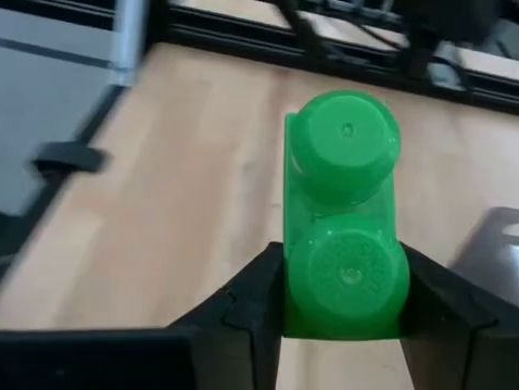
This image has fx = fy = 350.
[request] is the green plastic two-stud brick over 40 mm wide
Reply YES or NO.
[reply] NO
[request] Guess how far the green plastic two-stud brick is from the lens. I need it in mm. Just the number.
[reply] 77
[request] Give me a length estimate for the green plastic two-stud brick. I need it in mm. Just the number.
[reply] 56
